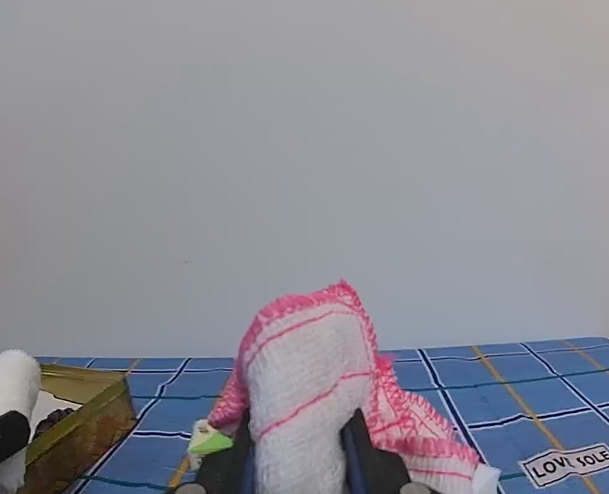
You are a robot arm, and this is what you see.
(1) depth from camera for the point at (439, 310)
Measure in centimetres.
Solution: It's about 45.1cm away.
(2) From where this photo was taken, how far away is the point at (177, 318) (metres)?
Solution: It's 0.473m away.
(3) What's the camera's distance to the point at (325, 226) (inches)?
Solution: 17.7in, roughly.
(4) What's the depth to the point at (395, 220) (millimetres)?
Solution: Its depth is about 444mm.
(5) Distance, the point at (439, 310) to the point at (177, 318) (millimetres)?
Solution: Roughly 337mm.
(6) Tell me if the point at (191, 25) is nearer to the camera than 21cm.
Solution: No.
